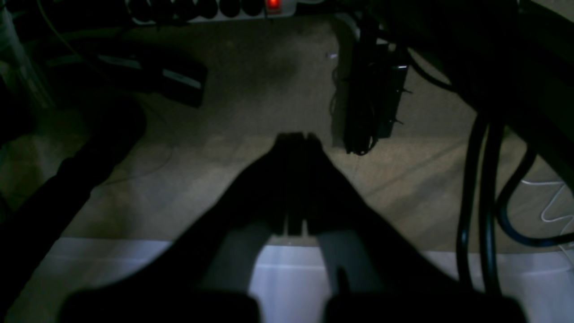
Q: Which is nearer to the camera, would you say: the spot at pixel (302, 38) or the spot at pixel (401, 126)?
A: spot at pixel (302, 38)
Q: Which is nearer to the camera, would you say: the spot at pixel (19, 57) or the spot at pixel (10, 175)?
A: spot at pixel (19, 57)
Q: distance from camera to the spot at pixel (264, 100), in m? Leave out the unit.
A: 0.661
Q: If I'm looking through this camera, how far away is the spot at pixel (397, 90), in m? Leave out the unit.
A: 0.579
